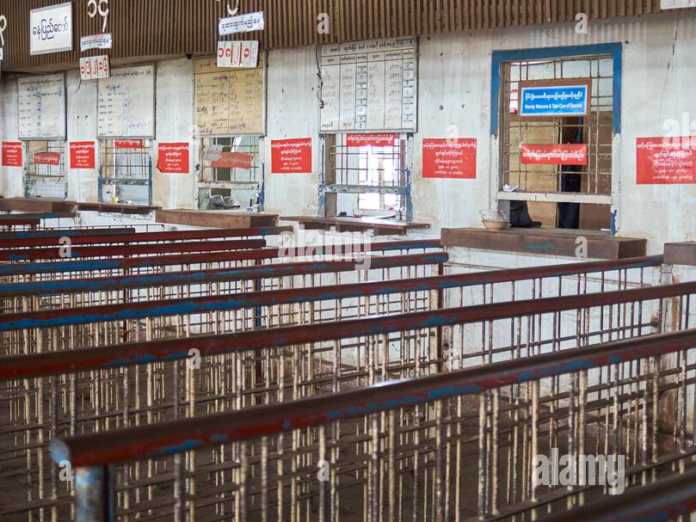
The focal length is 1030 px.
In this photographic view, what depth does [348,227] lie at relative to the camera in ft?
30.0

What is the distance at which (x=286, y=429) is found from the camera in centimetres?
220

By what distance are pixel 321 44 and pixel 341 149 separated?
0.97 meters

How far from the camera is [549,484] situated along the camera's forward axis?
3802mm

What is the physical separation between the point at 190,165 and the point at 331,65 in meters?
2.43

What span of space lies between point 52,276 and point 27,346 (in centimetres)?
151

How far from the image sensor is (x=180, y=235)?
24.9ft

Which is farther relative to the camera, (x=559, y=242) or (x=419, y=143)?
(x=419, y=143)

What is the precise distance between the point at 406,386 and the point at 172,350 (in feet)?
2.82

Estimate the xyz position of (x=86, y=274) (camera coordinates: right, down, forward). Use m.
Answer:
(-1.95, 0.10, 7.65)

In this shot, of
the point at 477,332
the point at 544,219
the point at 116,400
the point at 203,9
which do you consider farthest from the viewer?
the point at 544,219

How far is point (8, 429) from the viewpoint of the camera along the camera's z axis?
3.45 m

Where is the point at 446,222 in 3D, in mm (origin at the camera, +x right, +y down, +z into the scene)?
(823, -322, 8658)

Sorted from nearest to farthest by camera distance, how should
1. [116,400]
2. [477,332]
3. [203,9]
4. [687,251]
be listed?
[116,400], [687,251], [477,332], [203,9]

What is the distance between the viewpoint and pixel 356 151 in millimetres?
9550

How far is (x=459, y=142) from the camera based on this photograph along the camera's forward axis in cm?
845

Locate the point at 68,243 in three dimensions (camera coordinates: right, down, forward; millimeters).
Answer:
(-1892, -116, 6964)

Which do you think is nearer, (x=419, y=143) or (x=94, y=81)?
(x=419, y=143)

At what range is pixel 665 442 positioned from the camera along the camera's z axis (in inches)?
264

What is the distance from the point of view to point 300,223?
959cm

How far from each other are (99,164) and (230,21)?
3632mm

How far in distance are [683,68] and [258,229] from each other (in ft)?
11.3

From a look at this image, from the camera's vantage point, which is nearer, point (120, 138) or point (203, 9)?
point (203, 9)
